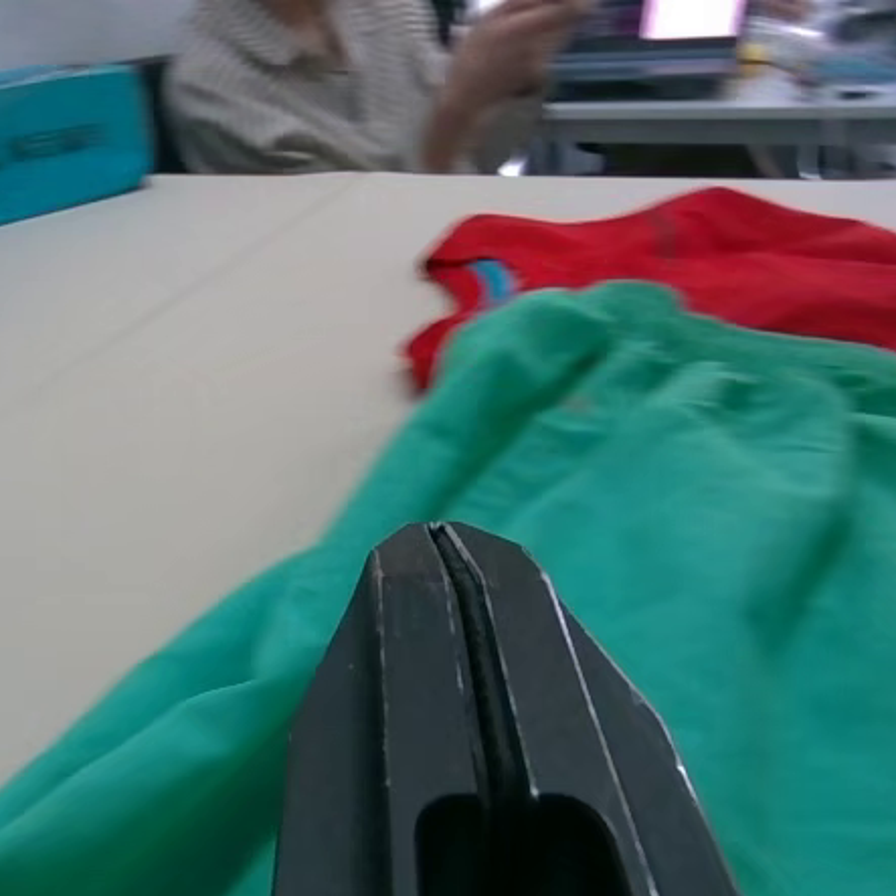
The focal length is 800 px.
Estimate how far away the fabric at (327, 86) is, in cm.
90.3
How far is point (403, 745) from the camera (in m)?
0.060
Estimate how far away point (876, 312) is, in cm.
28.6
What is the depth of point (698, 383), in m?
0.231
